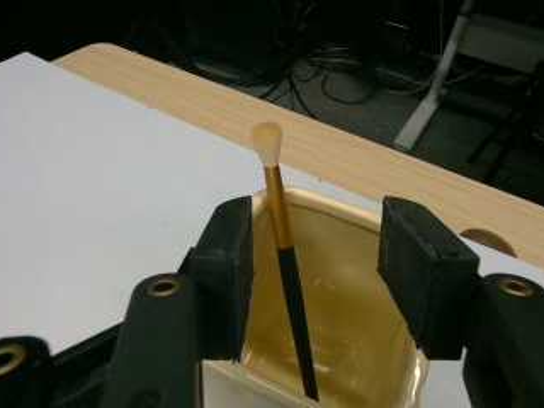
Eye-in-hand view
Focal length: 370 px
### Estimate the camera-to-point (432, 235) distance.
7.8 cm

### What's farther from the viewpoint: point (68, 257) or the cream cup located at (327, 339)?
Point (68, 257)

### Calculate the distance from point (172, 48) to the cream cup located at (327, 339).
140.8 cm

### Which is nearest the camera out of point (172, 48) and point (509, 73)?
Point (172, 48)

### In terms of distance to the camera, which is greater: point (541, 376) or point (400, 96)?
Point (400, 96)

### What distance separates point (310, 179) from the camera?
32.3 cm

